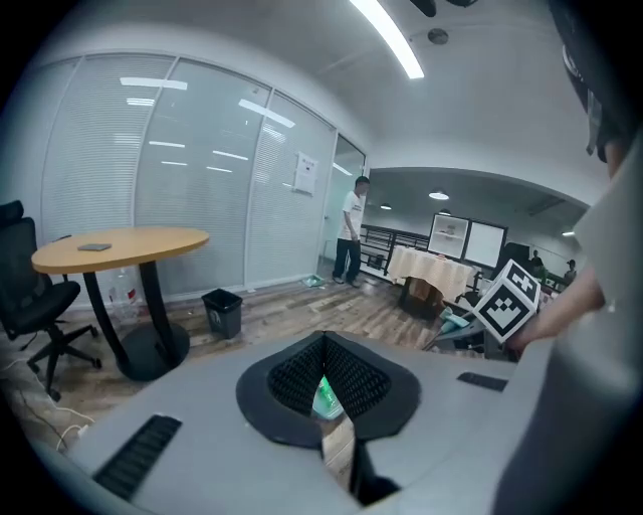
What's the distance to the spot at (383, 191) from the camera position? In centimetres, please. Roughly 490 cm
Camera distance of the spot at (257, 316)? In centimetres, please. Roughly 126 cm
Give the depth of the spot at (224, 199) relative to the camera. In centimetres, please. Roughly 125 cm
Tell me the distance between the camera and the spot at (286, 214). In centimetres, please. Roughly 178 cm
